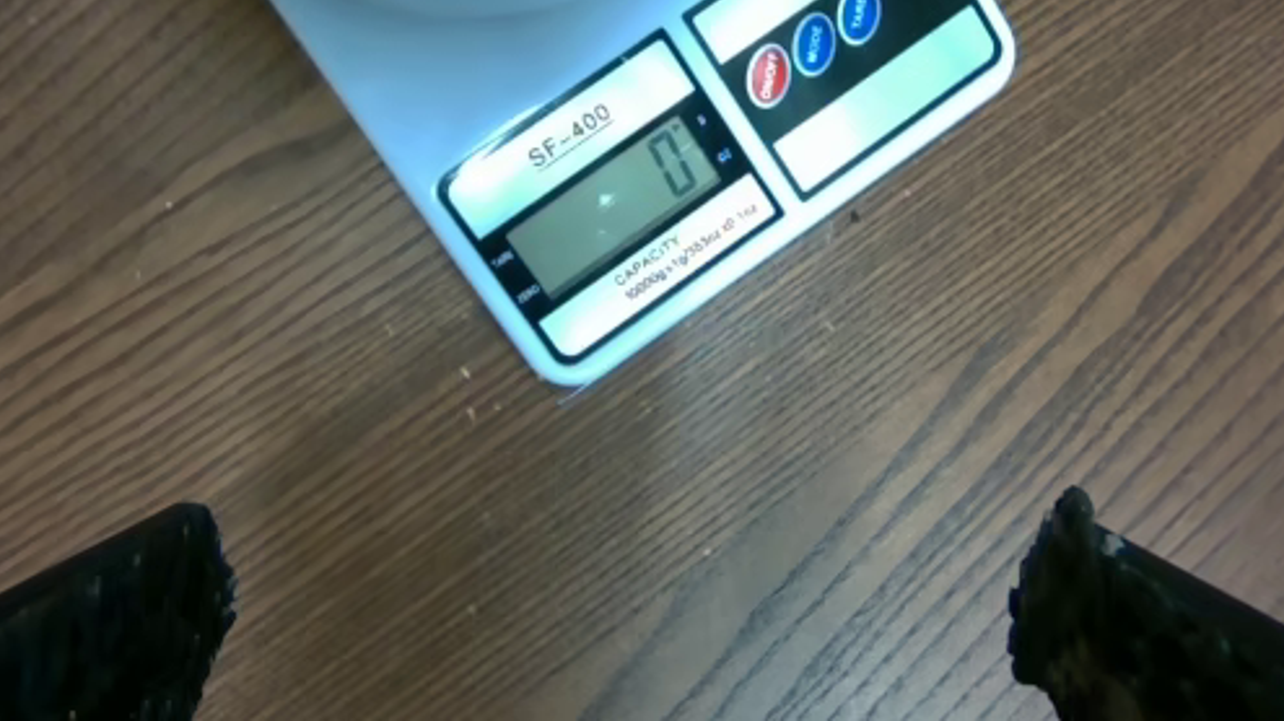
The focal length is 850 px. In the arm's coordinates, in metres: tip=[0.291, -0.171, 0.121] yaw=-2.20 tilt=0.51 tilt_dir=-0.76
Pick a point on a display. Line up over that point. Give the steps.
Display: at (657, 175)
Going straight down, the gripper lands at: (601, 408)
Error right in the image ≈ 0.013 m
Error up in the image ≈ 0.059 m
Image right, in the arm's axes = (cos(yaw), sin(yaw)) = (cos(-2.20), sin(-2.20)) = (-0.589, -0.808)
Image up, in the arm's axes = (-sin(yaw), cos(yaw)) = (0.808, -0.589)
Move = error right * image right + error up * image up = 0.013 * (-0.589, -0.808) + 0.059 * (0.808, -0.589) = (0.040, -0.045) m
Target = tip + move = (0.291, -0.171) + (0.040, -0.045) = (0.331, -0.216) m
Distance to move = sqrt(0.040^2 + (-0.045)^2) = 0.060 m
Lined up before the move (within 0.02 m)? 0.060 >= 0.02, so no
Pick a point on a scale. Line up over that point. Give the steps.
Scale: at (629, 110)
Going straight down, the gripper lands at: (601, 408)
Error right in the image ≈ 0.005 m
Error up in the image ≈ 0.074 m
Image right, in the arm's axes = (cos(yaw), sin(yaw)) = (cos(-2.20), sin(-2.20)) = (-0.589, -0.808)
Image up, in the arm's axes = (-sin(yaw), cos(yaw)) = (0.808, -0.589)
Move = error right * image right + error up * image up = 0.005 * (-0.589, -0.808) + 0.074 * (0.808, -0.589) = (0.057, -0.048) m
Target = tip + move = (0.291, -0.171) + (0.057, -0.048) = (0.348, -0.219) m
Distance to move = sqrt(0.057^2 + (-0.048)^2) = 0.075 m
Lined up before the move (within 0.02 m)? 0.075 >= 0.02, so no
